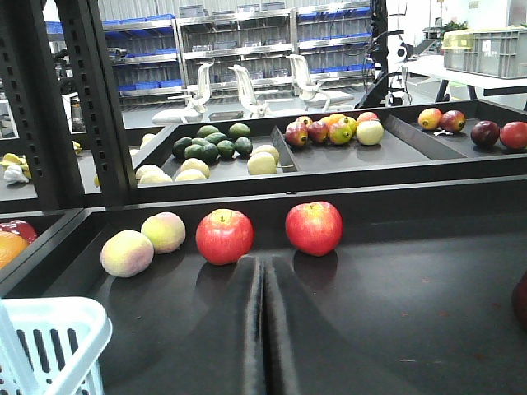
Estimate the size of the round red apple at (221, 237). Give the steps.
Real size ≈ 9.7 cm
Endpoints: (201, 253), (247, 218)
Apparent size = √((247 − 201)² + (253 − 218)²) = 58 px
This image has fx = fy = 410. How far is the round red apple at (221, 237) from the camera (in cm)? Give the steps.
Depth = focal length × real size ÷ apparent size = 410 × 9.7 ÷ 58 = 68.6 cm
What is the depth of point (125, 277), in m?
0.695
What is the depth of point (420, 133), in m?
1.251
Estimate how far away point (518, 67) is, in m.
2.028
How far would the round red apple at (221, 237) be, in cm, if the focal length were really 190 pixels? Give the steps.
Depth = focal length × real size ÷ apparent size = 190 × 9.7 ÷ 58 = 31.8 cm
